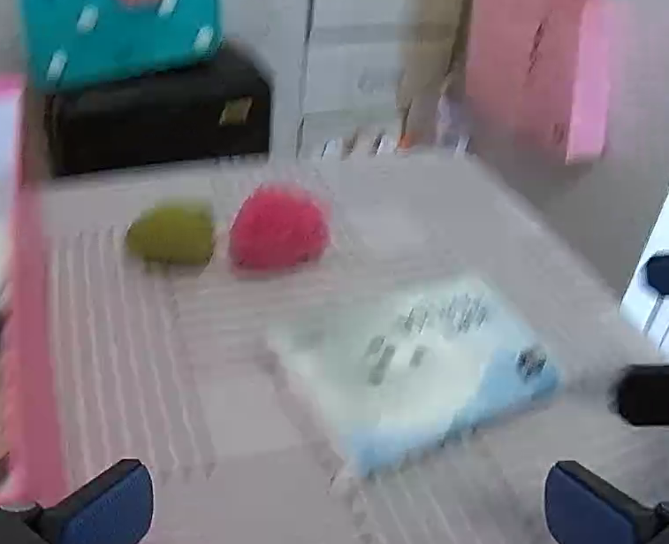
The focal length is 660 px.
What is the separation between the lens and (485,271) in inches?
16.83

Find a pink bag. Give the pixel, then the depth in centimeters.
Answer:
(542, 52), 99.0 centimeters

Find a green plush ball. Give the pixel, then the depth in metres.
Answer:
(173,233), 0.376 metres

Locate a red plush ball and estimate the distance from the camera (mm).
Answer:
(278, 230), 389 mm

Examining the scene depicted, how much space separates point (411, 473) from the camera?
293 mm

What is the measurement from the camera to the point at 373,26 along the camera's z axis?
1.25 meters

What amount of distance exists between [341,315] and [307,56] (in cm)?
99.3

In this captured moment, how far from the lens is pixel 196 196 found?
1.513 feet

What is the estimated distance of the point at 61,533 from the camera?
9.7 centimetres

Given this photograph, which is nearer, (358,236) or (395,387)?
(395,387)

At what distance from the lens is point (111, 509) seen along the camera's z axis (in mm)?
112

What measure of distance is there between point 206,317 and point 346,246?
0.369 ft

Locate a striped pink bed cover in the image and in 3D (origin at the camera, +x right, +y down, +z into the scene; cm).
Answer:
[249, 388], at (-4.2, 5.8, 32.4)

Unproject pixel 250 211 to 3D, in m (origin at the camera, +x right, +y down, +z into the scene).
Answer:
(-0.050, -0.036, 0.394)

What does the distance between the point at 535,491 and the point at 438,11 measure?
3.901 ft

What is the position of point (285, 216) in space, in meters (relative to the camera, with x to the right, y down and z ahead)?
(-0.029, -0.033, 0.394)

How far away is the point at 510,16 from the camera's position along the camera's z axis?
41.09 inches

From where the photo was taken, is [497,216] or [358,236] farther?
[497,216]

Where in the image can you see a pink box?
(34, 335)

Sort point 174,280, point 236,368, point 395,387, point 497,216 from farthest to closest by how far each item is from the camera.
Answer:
1. point 497,216
2. point 174,280
3. point 236,368
4. point 395,387

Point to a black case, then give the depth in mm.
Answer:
[161, 115], 944 mm

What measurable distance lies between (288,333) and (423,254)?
0.14 meters

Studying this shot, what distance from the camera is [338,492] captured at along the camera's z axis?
28.1cm
